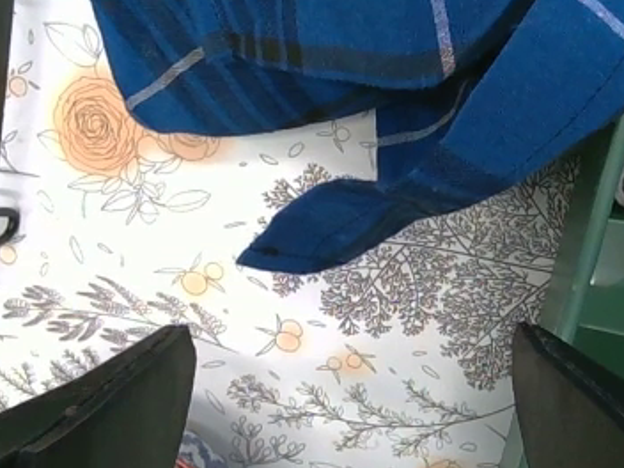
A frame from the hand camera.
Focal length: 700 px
how far apart pixel x=477, y=144 and pixel x=408, y=243
(in millimeters) Tell me briefly. The straight-line distance between pixel x=477, y=144 and pixel x=408, y=243 is 127 mm.
Find the distance between pixel x=208, y=465 and the camera. (in millimeters) Tell me briefly. Pixel x=208, y=465 has a depth from the camera of 281 mm.
I want to know how far pixel x=78, y=192 is from the camera. (in millimeters) Answer in a sentence. Relative to the camera, pixel x=78, y=192 sits at a depth of 307 mm.
Measure the straight-line distance from pixel x=509, y=332 to pixel x=619, y=0. (in millimeters) Answer in a sentence. The real-world distance between pixel x=509, y=332 and pixel x=619, y=0 is approximately 160 mm.
Under 400 mm from the camera, pixel x=436, y=183? yes
Looking at this photo, what's the depth of pixel x=619, y=0 in millimeters? Tell me briefly. Looking through the camera, pixel x=619, y=0 is about 152 mm away.
Estimate the distance from the camera to pixel x=509, y=332. (in millimeters) Tell me briefly. Pixel x=509, y=332 has a depth from the camera of 281 mm.
whats closer to the camera pixel x=408, y=243 or pixel x=477, y=144
Tell me briefly. Depth-wise, of pixel x=408, y=243 and pixel x=477, y=144, the nearer is pixel x=477, y=144.
